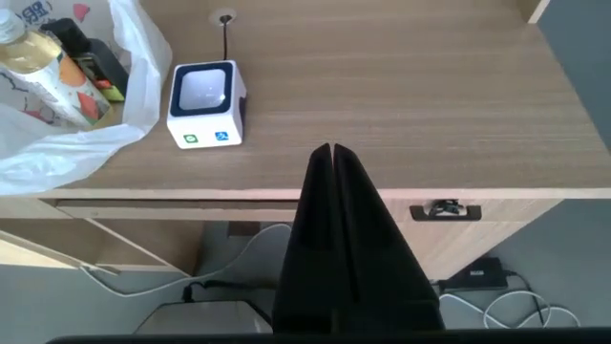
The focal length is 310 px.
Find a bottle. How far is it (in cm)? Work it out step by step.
Location: (34, 58)
Endpoints: (34, 92), (66, 56)
Apparent span = √((66 − 34)² + (92 − 56)²) = 48 px
Physical span ≈ 6.4 cm
Depth = focal length × physical span ÷ apparent span = 310 × 6.4 ÷ 48 = 41.3 cm
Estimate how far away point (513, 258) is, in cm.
107.5
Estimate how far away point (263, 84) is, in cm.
52.2
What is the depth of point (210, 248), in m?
1.077
